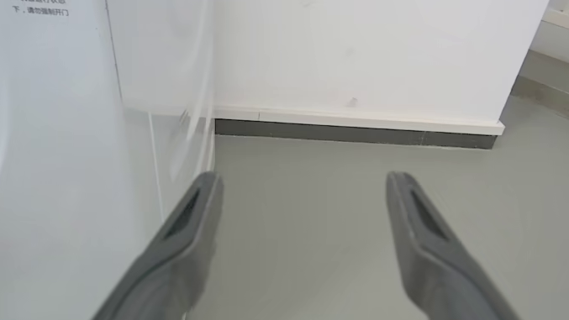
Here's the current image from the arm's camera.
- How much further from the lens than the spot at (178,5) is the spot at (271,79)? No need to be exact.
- 49 cm
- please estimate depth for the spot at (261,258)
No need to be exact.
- 71 cm
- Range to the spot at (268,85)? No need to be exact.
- 93 cm
